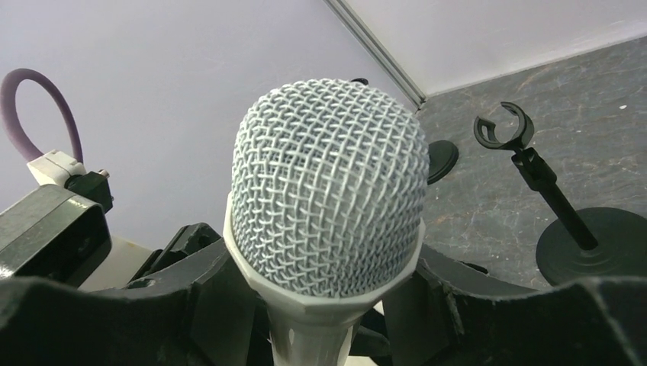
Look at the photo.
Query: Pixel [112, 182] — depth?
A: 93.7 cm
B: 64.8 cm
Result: B
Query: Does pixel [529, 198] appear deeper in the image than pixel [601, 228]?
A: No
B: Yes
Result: B
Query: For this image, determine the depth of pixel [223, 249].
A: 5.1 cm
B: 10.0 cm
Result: B
